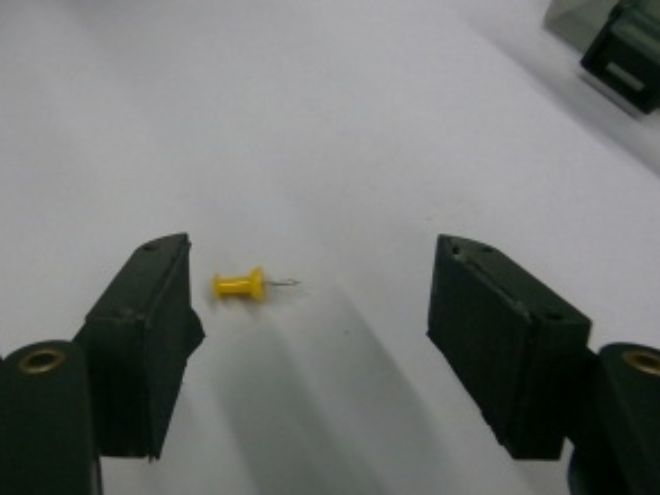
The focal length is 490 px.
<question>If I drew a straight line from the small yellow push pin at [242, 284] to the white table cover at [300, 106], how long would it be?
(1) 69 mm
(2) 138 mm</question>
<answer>1</answer>
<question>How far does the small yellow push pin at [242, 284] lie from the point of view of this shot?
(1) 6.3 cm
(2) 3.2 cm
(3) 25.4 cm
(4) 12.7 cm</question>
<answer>4</answer>
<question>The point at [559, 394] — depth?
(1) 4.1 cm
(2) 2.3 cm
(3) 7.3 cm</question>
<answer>3</answer>
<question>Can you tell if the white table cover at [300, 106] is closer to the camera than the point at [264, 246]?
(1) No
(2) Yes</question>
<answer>1</answer>
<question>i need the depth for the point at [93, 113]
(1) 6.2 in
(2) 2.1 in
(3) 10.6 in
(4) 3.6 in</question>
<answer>1</answer>
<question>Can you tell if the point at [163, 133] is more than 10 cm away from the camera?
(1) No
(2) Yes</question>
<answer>2</answer>
